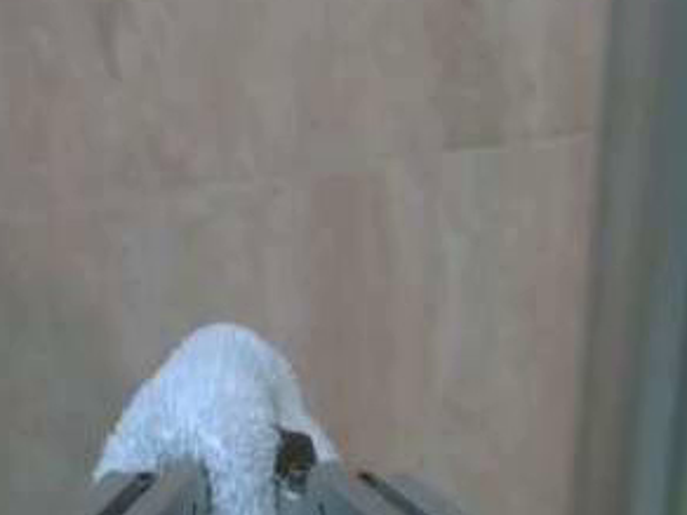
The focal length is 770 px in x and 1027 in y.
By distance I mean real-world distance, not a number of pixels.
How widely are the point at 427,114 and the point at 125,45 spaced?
0.15 meters

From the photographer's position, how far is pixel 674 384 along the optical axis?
1.369 ft

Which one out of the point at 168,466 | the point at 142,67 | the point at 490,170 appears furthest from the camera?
the point at 490,170

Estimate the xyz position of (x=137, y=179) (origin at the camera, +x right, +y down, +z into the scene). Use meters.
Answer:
(-0.094, -0.026, 0.336)

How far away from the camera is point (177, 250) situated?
351 mm

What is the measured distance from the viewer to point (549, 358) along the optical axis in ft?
1.45

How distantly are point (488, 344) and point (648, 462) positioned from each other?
3.52 inches

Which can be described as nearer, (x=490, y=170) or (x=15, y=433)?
(x=15, y=433)

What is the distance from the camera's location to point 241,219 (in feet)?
1.18

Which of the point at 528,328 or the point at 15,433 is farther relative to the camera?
the point at 528,328

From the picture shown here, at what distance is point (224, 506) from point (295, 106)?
19.9 cm

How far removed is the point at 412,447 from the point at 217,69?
18.6 cm

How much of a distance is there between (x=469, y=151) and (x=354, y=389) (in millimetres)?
107

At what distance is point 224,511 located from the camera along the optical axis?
0.18 m

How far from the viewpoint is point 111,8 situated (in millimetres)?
315

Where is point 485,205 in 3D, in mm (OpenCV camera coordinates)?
(69, -20, 405)

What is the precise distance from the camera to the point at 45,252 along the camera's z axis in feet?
1.08

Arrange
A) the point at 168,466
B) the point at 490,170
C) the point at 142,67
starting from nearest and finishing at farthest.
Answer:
the point at 168,466 < the point at 142,67 < the point at 490,170

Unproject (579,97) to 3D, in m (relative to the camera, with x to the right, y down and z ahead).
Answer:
(0.117, -0.062, 0.411)

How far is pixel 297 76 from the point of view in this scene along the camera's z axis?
353 mm

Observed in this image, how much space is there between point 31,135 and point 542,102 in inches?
9.83

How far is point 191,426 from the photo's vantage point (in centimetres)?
18.8

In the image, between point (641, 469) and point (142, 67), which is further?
point (641, 469)
